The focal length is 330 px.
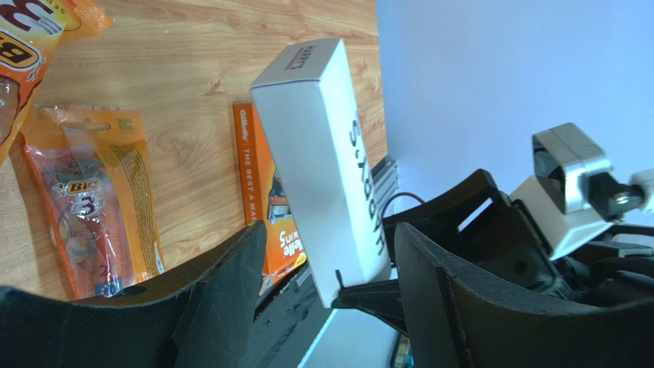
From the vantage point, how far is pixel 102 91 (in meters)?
0.215

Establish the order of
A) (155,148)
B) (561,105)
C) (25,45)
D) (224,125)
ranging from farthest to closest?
(561,105) → (224,125) → (155,148) → (25,45)

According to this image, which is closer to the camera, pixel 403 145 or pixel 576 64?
pixel 576 64

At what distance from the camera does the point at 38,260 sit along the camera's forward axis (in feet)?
0.613

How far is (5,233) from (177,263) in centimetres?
11.4

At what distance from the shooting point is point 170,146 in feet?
0.860

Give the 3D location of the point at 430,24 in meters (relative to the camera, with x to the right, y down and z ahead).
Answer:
(0.210, -0.346, 0.699)

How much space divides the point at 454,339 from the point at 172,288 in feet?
0.218

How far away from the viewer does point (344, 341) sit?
1.897ft

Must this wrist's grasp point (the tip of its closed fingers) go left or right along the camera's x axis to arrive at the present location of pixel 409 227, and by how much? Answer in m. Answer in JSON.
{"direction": "right", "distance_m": 0.032}

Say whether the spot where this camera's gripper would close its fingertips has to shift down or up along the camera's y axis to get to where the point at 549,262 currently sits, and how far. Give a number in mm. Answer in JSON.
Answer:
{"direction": "down", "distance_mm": 24}

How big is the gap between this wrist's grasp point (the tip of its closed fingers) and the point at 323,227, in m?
0.039

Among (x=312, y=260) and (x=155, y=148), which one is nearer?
(x=312, y=260)

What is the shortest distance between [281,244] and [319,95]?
0.255m

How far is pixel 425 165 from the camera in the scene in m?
0.832

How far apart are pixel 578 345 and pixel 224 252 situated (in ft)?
0.294

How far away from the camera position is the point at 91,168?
0.196 metres

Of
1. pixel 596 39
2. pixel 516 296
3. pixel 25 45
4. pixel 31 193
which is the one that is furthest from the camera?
pixel 596 39

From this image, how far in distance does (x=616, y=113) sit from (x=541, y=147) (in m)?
0.612

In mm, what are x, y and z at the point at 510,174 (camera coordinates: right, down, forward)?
(409, -30, 754)

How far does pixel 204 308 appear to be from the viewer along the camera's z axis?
0.077m

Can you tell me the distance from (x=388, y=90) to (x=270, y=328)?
601 millimetres

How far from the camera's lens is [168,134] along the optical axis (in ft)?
0.852

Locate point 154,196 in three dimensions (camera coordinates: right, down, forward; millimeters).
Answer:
(-135, 7, 251)

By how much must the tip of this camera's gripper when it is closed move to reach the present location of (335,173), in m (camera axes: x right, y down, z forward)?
(0.003, -0.026, 0.014)

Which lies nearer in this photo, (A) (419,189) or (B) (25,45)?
(B) (25,45)

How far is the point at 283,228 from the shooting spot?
36.9 cm
